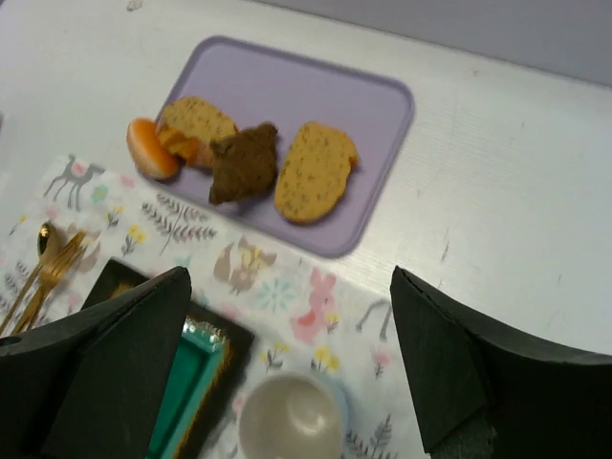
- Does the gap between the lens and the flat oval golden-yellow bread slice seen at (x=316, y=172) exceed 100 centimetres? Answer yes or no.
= no
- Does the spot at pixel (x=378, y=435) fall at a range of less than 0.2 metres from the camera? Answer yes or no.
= no
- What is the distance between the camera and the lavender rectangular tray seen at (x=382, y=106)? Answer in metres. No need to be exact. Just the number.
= 0.43
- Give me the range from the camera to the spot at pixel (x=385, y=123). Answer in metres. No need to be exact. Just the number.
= 0.42
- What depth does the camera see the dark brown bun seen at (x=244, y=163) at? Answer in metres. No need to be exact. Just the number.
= 0.39
